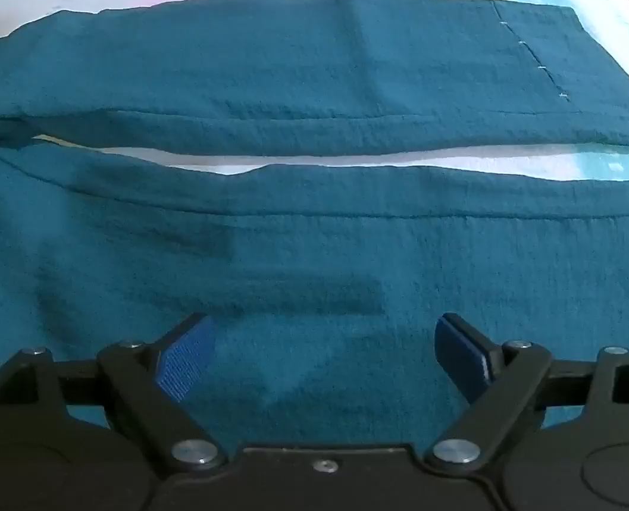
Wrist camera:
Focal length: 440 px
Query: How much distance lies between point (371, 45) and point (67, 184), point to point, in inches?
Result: It's about 10.0 in.
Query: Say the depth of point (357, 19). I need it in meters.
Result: I'd estimate 0.346 m.
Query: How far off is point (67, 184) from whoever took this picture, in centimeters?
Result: It's 26.1 cm away.
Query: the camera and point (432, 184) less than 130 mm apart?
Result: nope
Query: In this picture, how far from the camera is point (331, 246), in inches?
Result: Depth: 9.6 in.
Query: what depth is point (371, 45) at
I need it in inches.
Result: Depth: 13.0 in.
